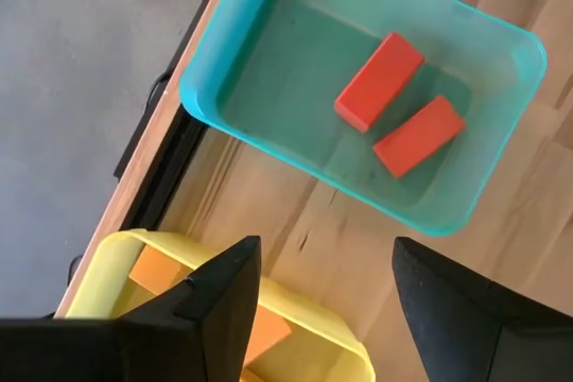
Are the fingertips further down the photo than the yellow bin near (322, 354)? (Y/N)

N.

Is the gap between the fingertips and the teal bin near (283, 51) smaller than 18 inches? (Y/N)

Y.

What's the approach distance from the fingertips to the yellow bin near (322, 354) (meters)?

0.11 meters.

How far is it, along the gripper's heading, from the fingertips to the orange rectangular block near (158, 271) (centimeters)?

11 centimeters.

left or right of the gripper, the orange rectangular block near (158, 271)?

Left.

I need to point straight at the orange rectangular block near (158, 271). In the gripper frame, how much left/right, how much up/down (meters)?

0.11 meters left; 0.08 meters down.

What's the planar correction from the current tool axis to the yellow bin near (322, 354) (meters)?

0.01 meters right; 0.15 meters down.

